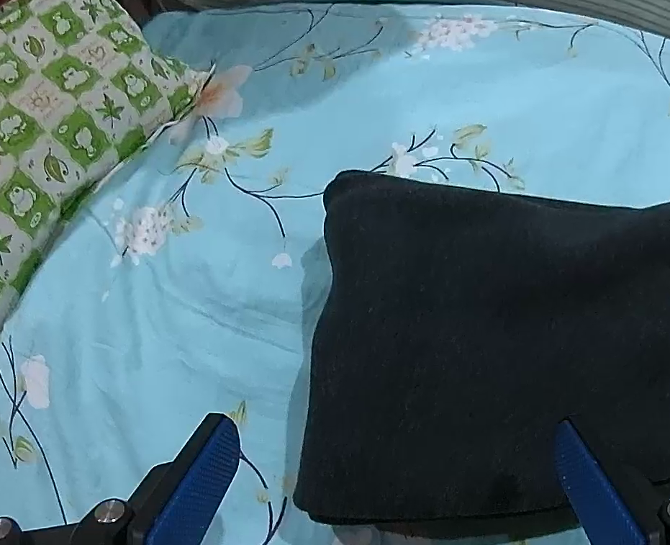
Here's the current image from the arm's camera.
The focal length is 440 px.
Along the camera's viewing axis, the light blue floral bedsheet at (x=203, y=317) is 26.3 centimeters out.
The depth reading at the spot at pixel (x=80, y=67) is 32.1 centimeters.
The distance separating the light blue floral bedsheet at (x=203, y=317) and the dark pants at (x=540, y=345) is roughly 19.1 centimeters.
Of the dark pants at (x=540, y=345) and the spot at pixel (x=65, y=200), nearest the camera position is the dark pants at (x=540, y=345).
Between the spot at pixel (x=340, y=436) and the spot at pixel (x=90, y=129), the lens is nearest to the spot at pixel (x=340, y=436).
